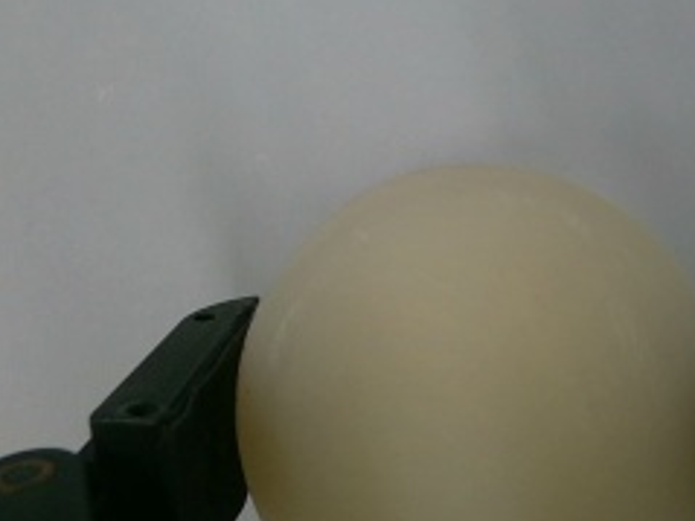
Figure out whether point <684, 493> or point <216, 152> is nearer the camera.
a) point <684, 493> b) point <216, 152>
a
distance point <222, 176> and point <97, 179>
2.3 centimeters
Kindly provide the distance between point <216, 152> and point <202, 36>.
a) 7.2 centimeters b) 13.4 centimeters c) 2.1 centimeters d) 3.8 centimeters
c
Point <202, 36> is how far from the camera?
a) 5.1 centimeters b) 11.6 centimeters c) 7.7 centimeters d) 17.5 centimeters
b
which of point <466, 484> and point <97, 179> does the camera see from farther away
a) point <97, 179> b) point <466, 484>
a
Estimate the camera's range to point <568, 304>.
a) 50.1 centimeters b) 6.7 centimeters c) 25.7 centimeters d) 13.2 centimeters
b
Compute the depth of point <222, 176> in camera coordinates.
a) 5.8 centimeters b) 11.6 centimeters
b
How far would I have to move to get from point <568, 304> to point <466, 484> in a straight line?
2.3 centimeters
